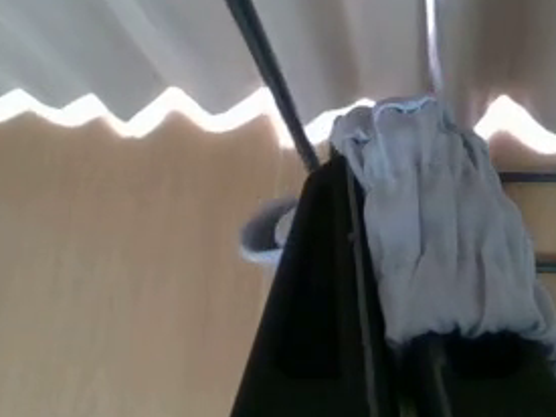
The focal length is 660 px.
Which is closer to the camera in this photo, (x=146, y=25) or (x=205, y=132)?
(x=146, y=25)

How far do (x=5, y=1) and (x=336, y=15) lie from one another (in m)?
0.493

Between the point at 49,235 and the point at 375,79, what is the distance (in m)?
0.743

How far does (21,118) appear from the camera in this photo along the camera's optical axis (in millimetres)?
1501

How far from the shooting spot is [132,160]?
4.570ft

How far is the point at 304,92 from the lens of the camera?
3.720 ft

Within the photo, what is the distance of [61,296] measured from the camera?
1.350 meters

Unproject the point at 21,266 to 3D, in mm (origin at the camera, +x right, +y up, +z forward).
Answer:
(-520, -117, 1392)

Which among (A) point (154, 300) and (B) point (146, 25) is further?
(A) point (154, 300)

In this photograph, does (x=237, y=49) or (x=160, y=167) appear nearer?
(x=237, y=49)

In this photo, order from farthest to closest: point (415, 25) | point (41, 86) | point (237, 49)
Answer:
point (41, 86)
point (237, 49)
point (415, 25)

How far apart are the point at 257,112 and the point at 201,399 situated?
1.842ft

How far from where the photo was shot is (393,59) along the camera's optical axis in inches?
39.47

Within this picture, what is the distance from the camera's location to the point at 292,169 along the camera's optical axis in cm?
128.8

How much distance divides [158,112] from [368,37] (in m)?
0.571

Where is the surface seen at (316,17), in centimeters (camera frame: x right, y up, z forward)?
(5.8, 27.6, 95.4)

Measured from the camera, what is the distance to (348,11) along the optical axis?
958mm

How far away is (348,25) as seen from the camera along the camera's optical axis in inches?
39.22

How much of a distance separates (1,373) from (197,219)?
19.39 inches

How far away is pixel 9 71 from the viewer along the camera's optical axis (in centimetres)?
125.0

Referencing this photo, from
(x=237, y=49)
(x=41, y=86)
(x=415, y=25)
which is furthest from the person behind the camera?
(x=41, y=86)

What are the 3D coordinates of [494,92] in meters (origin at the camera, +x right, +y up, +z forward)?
(0.367, 0.197, 1.098)

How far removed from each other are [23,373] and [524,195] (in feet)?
3.319
